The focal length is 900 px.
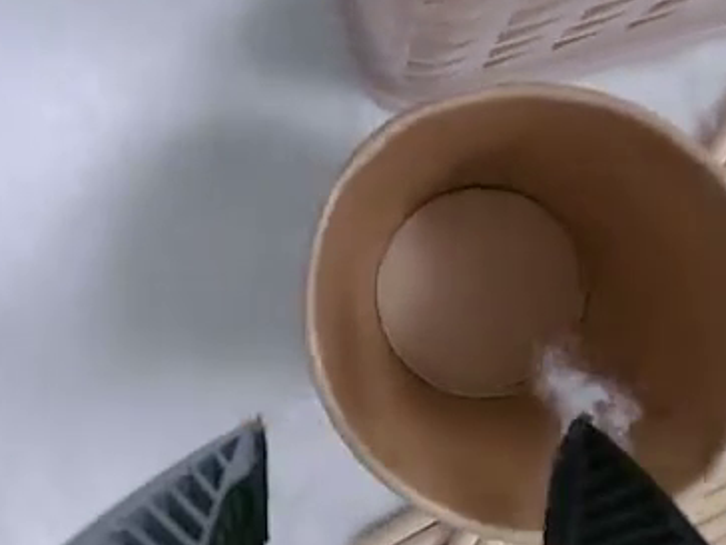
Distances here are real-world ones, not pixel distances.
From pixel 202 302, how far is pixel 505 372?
0.08m

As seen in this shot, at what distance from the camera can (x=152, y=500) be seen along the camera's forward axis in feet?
0.36

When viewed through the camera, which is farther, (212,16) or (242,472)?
(212,16)

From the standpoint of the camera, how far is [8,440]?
23.7 centimetres

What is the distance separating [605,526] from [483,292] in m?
0.12

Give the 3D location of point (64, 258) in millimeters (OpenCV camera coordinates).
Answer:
(-79, -4, 236)

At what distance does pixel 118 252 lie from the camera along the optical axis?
236 millimetres

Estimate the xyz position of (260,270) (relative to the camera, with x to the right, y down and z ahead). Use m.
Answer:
(-0.027, -0.001, 0.236)

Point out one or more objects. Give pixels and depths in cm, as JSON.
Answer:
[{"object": "loose paper cup", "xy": [481, 294], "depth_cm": 22.3}]

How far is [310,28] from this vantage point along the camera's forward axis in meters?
0.23

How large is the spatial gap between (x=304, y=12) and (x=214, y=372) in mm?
96

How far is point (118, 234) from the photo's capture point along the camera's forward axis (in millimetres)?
236

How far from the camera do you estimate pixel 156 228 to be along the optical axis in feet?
0.77

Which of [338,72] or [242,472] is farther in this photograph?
[338,72]

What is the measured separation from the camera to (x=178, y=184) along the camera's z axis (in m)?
0.23

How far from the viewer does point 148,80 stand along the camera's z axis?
235mm
